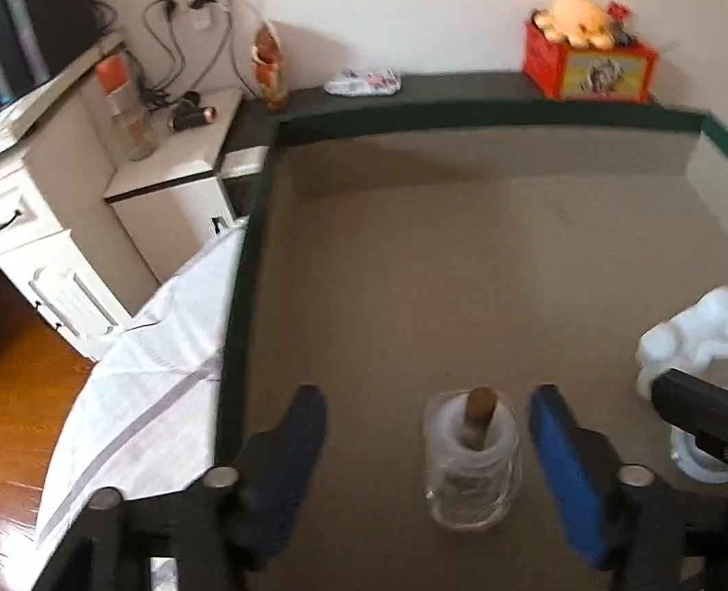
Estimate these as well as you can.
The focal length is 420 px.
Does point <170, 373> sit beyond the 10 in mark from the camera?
no
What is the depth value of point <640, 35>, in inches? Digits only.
35.8
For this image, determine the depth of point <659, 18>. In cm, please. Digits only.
85.3
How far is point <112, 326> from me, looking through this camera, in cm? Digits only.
94.3
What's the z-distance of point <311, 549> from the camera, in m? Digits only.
0.131
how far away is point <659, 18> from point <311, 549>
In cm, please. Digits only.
149.8
